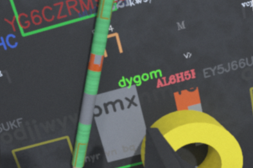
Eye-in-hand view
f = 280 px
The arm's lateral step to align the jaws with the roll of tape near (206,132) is 0.074 m to the right.
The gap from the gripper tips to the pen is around 0.056 m.
